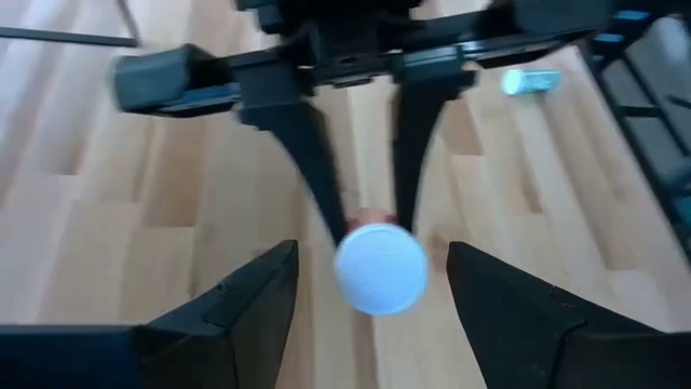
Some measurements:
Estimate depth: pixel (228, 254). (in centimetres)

25.9 centimetres

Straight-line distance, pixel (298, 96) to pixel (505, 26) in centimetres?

9.1 centimetres

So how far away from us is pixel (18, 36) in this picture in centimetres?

31.4 centimetres

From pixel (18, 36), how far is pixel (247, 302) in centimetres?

40.8 centimetres

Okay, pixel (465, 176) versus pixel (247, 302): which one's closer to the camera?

Pixel (247, 302)

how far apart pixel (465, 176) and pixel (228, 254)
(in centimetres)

22.0 centimetres

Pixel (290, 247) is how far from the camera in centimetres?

9.7 centimetres

